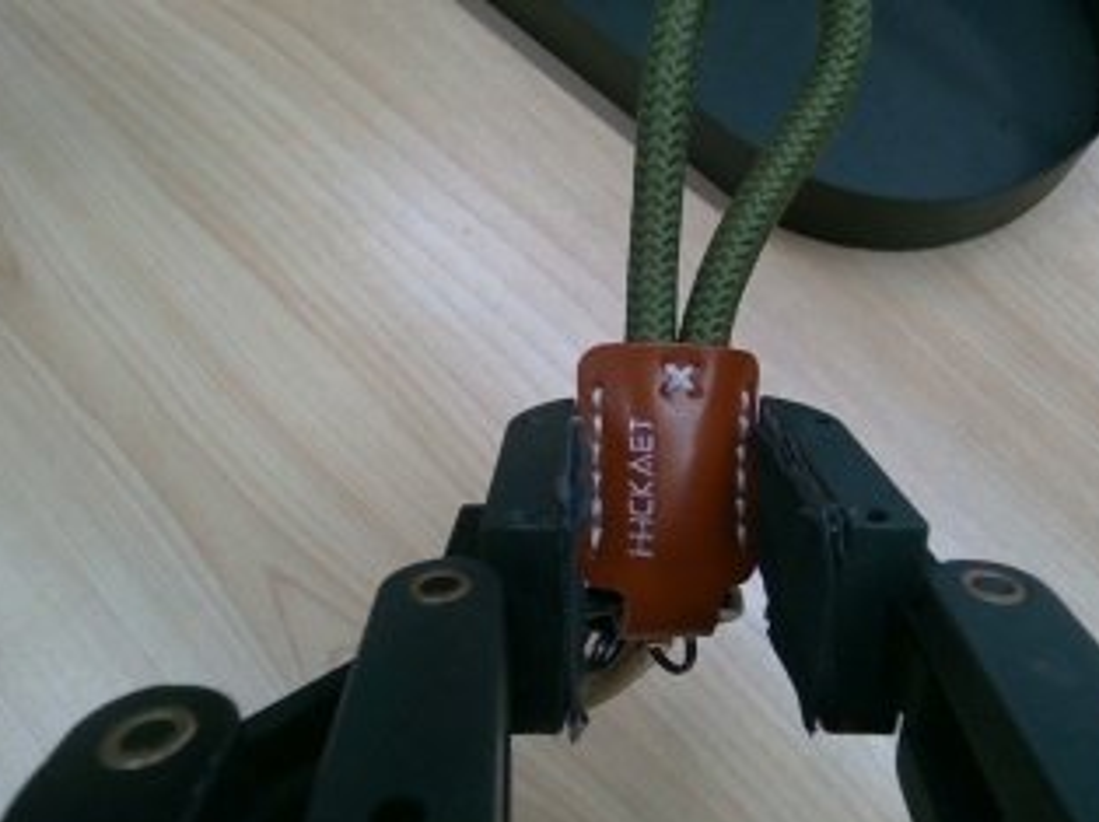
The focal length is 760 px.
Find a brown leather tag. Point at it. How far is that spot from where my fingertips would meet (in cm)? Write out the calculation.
Where the fingertips would meet: at (664, 463), depth ≈ 11.2 cm
Brown leather tag: at (670, 397), depth ≈ 9.6 cm
Forward = object depth - fingertip depth = 9.6 - 11.2 = -1.6 cm
Right of the fingertips ≈ -0.1 cm
Down from the fingertips ≈ -0.9 cm
Distance = sqrt(forward^2 + right^2 + down^2) = sqrt((-1.6)^2 + (-0.1)^2 + (-0.9)^2) = 1.8 cm
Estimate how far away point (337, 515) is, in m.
0.22
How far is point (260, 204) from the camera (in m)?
0.26
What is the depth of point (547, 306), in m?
0.24
